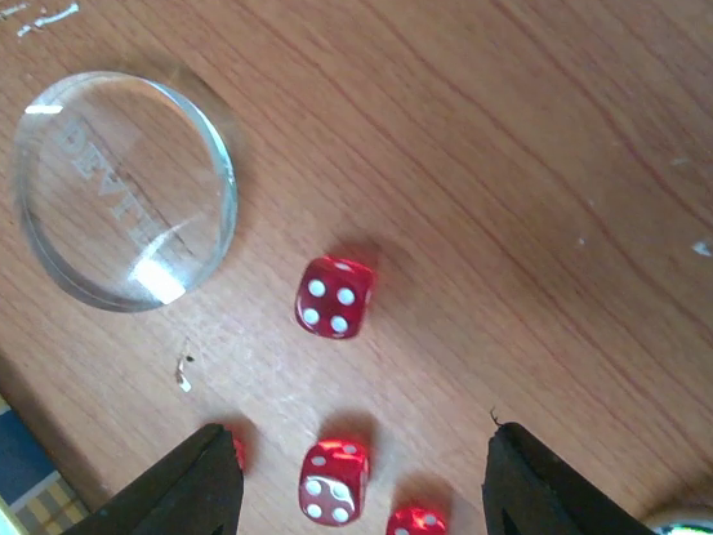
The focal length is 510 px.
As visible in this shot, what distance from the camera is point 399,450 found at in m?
0.14

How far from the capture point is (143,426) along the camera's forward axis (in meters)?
0.15

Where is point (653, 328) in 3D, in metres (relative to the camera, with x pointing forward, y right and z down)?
(0.117, 0.069, 0.014)

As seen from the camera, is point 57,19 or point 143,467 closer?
point 57,19

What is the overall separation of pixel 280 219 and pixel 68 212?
2.41 inches

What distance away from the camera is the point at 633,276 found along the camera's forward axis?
115mm

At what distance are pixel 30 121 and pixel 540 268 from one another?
13.8 centimetres

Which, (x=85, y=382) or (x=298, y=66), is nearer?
(x=298, y=66)

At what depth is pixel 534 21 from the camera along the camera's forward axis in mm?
108

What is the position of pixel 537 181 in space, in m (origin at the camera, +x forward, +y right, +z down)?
(0.115, 0.041, -0.020)

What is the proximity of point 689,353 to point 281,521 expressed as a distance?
4.65 inches

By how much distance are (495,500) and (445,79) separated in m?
0.09

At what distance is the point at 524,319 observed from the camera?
0.12m

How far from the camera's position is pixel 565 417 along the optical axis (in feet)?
0.41

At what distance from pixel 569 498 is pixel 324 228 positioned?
0.271 feet

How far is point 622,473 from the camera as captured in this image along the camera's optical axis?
126 mm

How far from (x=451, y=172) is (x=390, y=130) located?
0.02m

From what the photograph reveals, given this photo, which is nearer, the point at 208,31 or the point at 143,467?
the point at 208,31

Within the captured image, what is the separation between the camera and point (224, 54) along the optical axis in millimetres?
122

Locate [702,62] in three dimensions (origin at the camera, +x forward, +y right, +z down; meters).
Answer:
(0.104, 0.072, -0.043)

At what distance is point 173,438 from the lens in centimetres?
14.9
